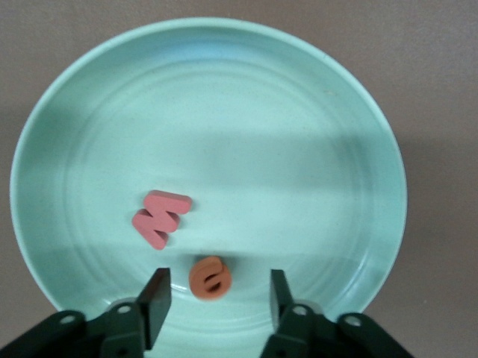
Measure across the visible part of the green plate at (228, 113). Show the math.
Real size ~ 19.2 cm
Opposite edges: (10, 190), (405, 184)
Apparent size = sqrt((405 - 10)**2 + (190 - 184)**2) = 395 px
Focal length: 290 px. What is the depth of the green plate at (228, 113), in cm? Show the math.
Distance from the camera = focal length * real size / apparent size = 290 * 19.2 / 395 = 14.1 cm
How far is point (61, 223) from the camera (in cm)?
15.9
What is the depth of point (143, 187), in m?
0.16
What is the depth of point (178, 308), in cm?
18.7
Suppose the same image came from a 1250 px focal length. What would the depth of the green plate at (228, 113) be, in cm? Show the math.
Distance from the camera = focal length * real size / apparent size = 1250 * 19.2 / 395 = 60.8 cm
